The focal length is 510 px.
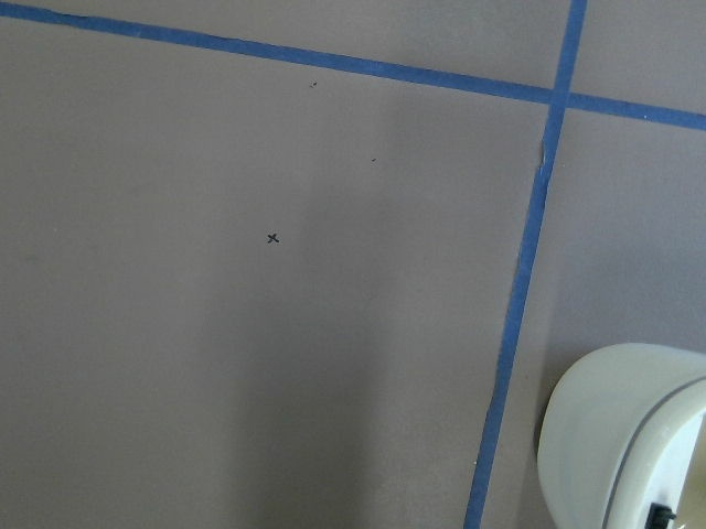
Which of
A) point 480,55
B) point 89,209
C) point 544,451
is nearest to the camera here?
point 544,451

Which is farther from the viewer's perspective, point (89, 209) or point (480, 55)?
point (89, 209)

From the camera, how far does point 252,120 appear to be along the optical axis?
1.138ft

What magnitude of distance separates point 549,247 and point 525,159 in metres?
0.059

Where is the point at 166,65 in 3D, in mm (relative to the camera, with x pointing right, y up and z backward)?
(-130, 137, -352)

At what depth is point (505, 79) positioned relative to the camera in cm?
33.3

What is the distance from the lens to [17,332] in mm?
361

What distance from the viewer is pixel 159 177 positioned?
0.352 m

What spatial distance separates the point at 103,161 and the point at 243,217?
0.354 ft

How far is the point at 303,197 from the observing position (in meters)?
0.344

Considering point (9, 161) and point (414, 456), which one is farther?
point (9, 161)

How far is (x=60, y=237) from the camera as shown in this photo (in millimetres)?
359

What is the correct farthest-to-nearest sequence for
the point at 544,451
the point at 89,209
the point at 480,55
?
the point at 89,209 > the point at 480,55 > the point at 544,451

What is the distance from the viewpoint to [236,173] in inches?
13.69

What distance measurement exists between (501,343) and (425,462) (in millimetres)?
93

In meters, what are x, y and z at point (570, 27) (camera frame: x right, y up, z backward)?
(0.140, 0.153, -0.330)

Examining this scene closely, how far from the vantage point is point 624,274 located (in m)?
0.326

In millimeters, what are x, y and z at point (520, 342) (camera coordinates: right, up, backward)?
(107, -52, -331)

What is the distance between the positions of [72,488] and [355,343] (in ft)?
0.740

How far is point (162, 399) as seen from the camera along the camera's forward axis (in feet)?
1.154

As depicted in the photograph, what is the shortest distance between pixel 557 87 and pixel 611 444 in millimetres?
224

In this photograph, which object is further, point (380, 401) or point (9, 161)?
point (9, 161)

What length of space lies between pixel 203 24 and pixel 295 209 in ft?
0.470
